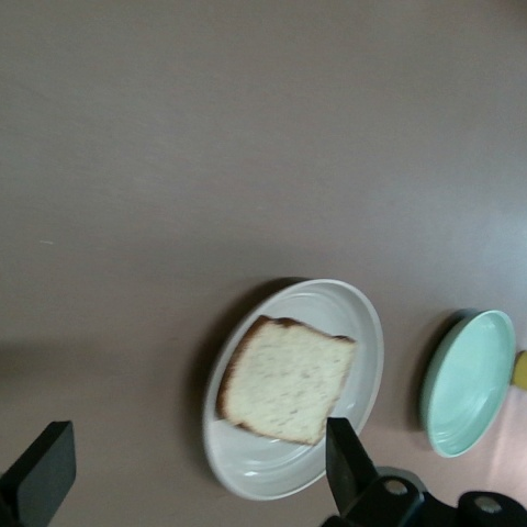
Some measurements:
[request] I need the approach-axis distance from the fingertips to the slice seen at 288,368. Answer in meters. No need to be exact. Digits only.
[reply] 0.19
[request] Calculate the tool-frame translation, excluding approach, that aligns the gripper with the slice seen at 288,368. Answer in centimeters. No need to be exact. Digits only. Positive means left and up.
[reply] [-6, -4]
